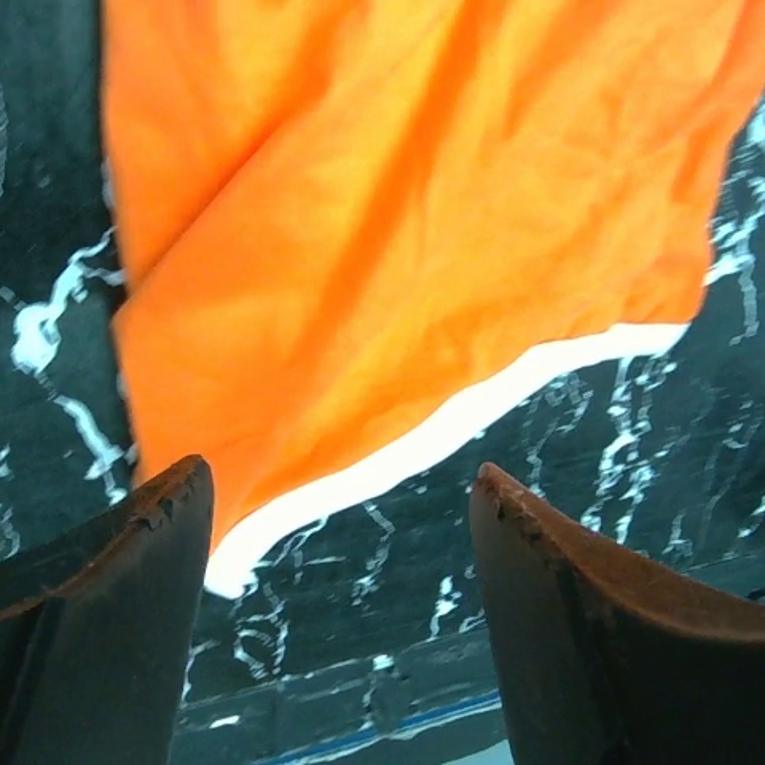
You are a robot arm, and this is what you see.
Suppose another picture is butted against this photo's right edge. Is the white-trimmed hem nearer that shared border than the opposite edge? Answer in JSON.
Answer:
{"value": "yes"}
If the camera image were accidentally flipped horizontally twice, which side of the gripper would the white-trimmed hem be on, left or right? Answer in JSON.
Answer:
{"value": "right"}
